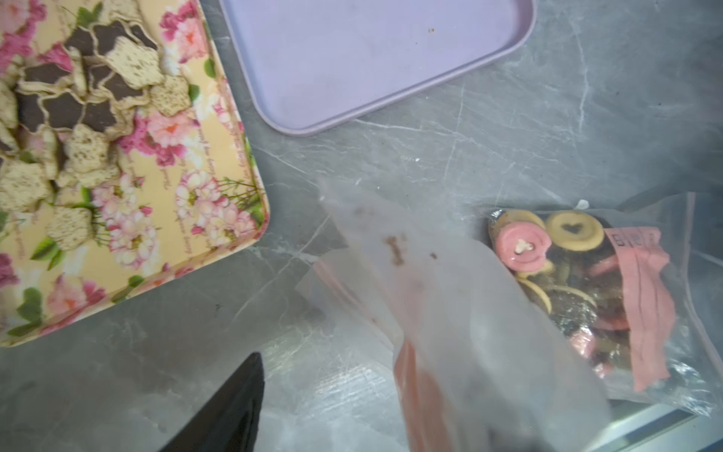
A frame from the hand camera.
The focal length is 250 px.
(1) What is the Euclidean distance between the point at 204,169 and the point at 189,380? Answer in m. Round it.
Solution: Roughly 0.15 m
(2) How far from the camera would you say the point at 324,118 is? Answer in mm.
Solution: Roughly 194 mm
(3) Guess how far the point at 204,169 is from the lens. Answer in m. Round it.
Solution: Roughly 0.19 m
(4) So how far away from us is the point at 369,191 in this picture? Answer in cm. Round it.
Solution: Roughly 19 cm
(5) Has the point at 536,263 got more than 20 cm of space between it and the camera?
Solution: Nope
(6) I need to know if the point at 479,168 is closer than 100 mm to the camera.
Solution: Nope
